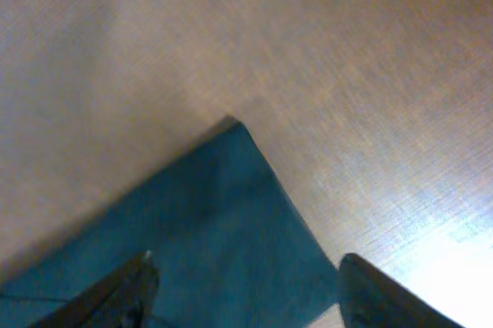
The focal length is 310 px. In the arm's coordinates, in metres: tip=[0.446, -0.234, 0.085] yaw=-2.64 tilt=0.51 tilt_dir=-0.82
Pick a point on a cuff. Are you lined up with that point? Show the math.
Cuff: at (219, 221)
Spot straight below the gripper: (267, 222)
Gap right in the picture ≈ -0.028 m
Gap up in the picture ≈ 0.001 m
Picture right, in the arm's axes = (cos(yaw), sin(yaw)) = (cos(-2.64), sin(-2.64)) = (-0.877, -0.481)
Picture up, in the arm's axes = (-sin(yaw), cos(yaw)) = (0.481, -0.877)
Move = gap right · picture right + gap up · picture up = -0.028 · (-0.877, -0.481) + 0.001 · (0.481, -0.877) = (0.025, 0.013) m
Target = tip + move = (0.446, -0.234) + (0.025, 0.013) = (0.471, -0.221) m
Distance to move = √(0.025² + 0.013²) = 0.028 m
Lined up (within 0.02 m)? 0.028 ≥ 0.02, so no
